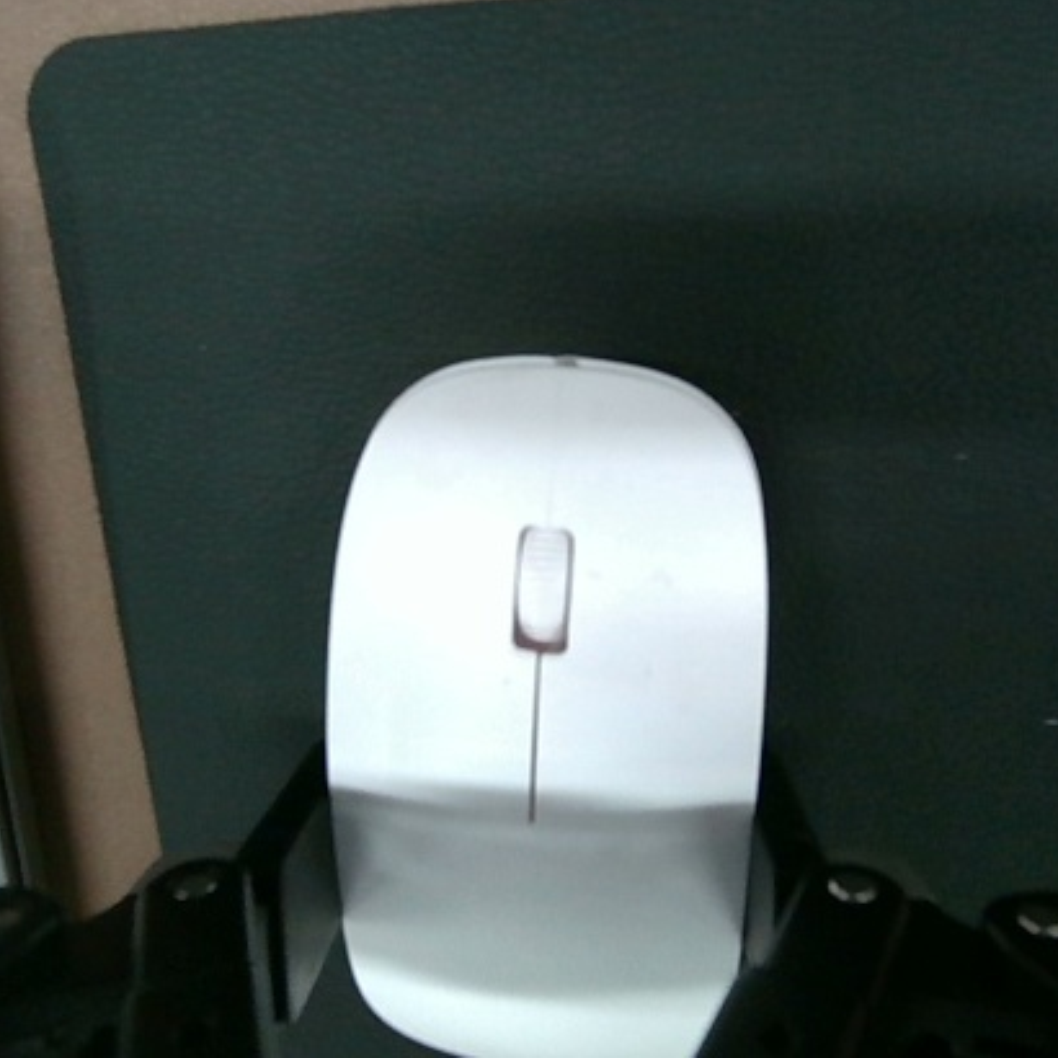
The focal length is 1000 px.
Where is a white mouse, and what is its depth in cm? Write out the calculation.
Position in the image: (543, 721)
Opposite edges: (329, 701), (762, 714)
Size in the image = sqrt((762 - 329)^2 + (714 - 701)^2) = 433 px
Real size: about 5.5 cm
Depth = focal length * real size / size in the image = 1000 * 5.5 / 433 = 12.7 cm
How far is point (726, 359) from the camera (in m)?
0.141
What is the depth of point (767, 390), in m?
0.141
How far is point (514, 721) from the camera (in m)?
0.124
